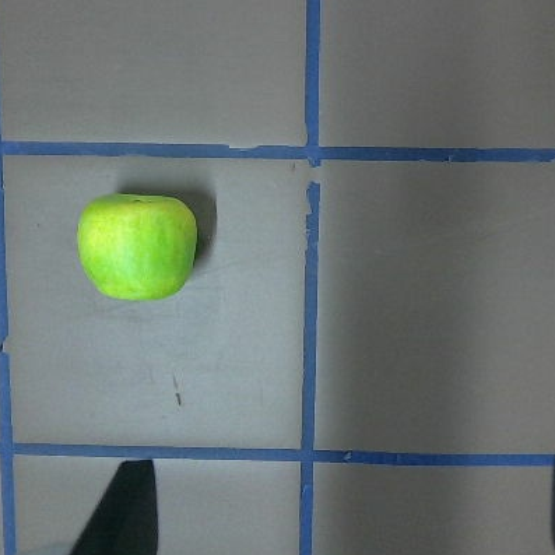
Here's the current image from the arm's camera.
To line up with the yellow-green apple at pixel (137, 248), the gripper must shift left.
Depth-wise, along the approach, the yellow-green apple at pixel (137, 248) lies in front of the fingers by 26.4 cm.
